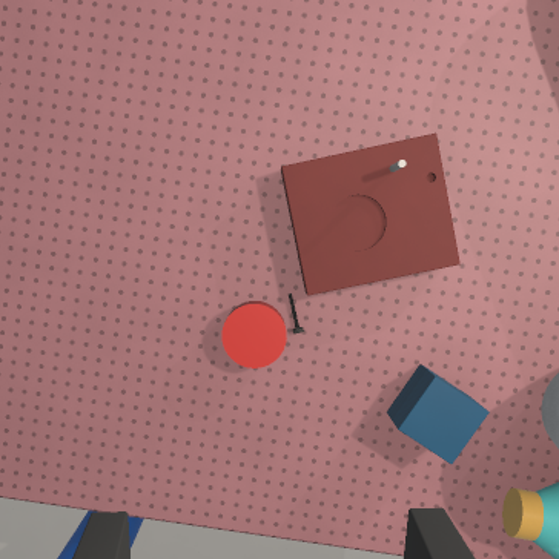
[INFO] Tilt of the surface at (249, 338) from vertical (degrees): 90
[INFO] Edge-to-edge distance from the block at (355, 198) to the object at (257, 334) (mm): 22
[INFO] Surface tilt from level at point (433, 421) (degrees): 0
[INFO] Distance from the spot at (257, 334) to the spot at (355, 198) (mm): 104
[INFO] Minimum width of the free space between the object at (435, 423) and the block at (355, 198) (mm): 61
